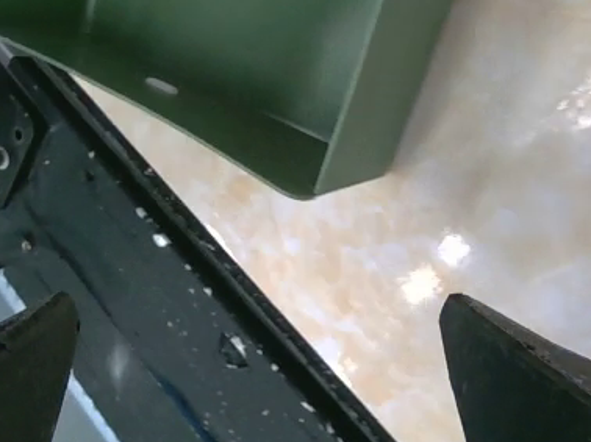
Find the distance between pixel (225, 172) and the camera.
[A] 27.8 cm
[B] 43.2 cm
[A]
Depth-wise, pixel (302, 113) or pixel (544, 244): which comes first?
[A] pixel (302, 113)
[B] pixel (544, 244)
[B]
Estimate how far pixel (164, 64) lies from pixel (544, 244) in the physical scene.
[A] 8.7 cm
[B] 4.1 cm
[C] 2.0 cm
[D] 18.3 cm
[D]
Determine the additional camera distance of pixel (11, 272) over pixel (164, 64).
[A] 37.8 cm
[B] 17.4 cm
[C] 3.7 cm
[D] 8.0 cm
[D]
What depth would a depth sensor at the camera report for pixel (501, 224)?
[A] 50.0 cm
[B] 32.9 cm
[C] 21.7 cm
[C]
